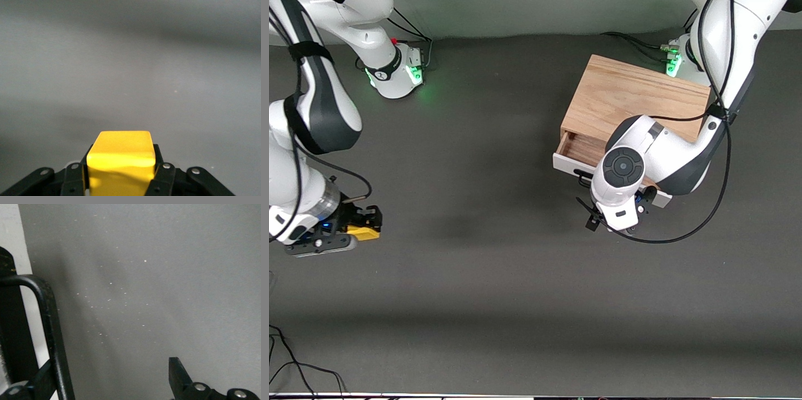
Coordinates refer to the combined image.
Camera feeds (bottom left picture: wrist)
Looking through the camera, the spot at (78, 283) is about 11 inches away.
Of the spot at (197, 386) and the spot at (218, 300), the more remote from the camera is the spot at (218, 300).
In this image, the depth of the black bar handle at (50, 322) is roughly 5 inches.
